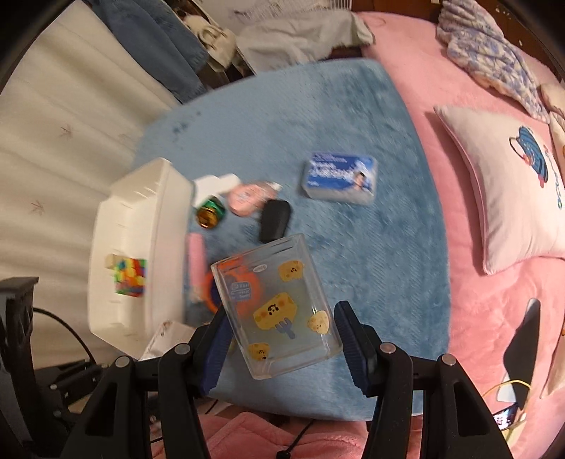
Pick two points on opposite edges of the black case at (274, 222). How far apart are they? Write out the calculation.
True span ≈ 3.9 cm
Endpoints: (259, 219), (288, 225)
Apparent span = √((288 − 259)² + (225 − 219)²) = 30 px
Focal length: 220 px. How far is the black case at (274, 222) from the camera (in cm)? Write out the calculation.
Depth = focal length × true span ÷ apparent span = 220 × 3.9 ÷ 30 = 28.6 cm
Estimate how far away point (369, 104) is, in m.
0.293
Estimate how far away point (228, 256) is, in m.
0.312
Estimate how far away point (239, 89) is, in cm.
39.6
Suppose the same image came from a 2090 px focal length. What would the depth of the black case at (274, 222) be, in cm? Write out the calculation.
Depth = focal length × true span ÷ apparent span = 2090 × 3.9 ÷ 30 = 271.7 cm
